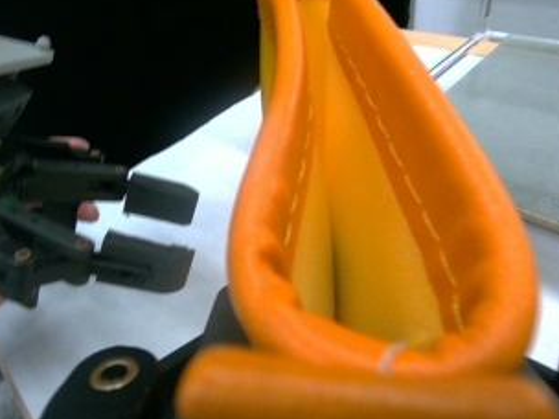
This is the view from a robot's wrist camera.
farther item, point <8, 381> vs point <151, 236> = point <151, 236>
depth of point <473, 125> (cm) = 33.9
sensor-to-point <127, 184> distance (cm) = 23.0
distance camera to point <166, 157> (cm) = 38.5
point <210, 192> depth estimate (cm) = 33.5
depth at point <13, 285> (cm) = 15.1
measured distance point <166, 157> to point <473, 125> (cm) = 27.9
